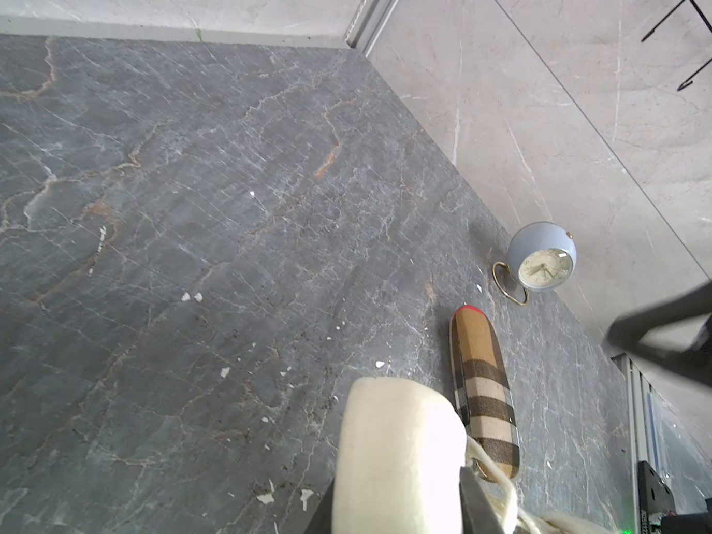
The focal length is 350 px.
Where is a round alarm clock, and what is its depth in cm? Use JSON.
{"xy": [541, 260], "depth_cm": 45.9}
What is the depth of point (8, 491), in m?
0.148
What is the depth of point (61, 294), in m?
0.189
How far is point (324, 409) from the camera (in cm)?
25.0
